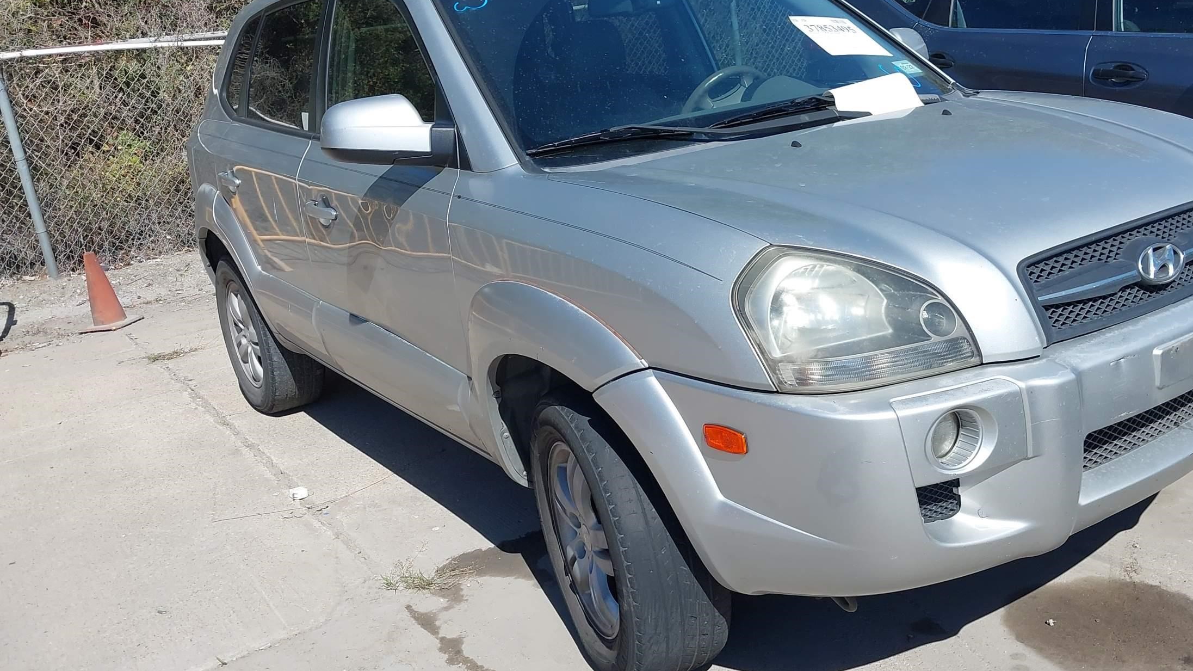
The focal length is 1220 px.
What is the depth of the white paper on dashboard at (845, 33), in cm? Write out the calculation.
Opposite edges: (789, 16), (890, 54)
True size ~ 35.4 cm
Size in the image = sqrt((890 - 789)**2 + (54 - 16)**2) = 108 px
Depth = focal length * true size / size in the image = 1220 * 35.4 / 108 = 399.9 cm
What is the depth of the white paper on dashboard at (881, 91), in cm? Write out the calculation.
Opposite edges: (834, 106), (914, 88)
True size ~ 25.1 cm
Size in the image = sqrt((914 - 834)**2 + (106 - 88)**2) = 82 px
Depth = focal length * true size / size in the image = 1220 * 25.1 / 82 = 373.4 cm
